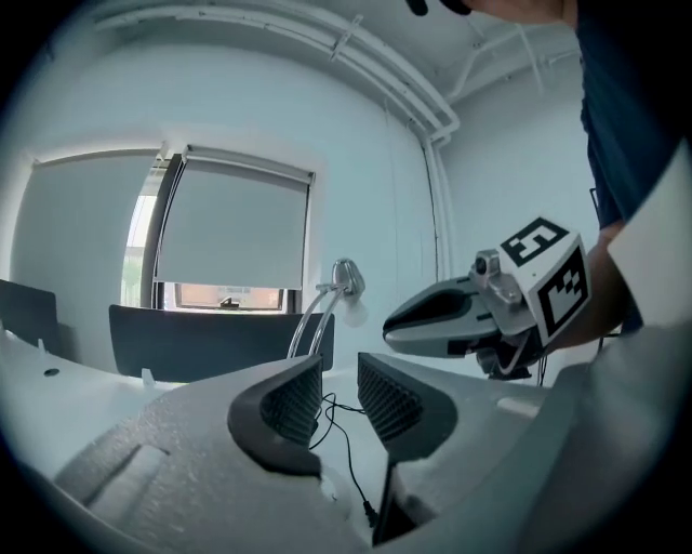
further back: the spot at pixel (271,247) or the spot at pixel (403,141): the spot at pixel (403,141)
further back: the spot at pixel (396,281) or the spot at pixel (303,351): the spot at pixel (396,281)
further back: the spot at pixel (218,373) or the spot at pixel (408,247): the spot at pixel (408,247)
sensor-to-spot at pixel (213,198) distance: 62.7 centimetres
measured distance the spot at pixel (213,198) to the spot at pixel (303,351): 82.1 centimetres
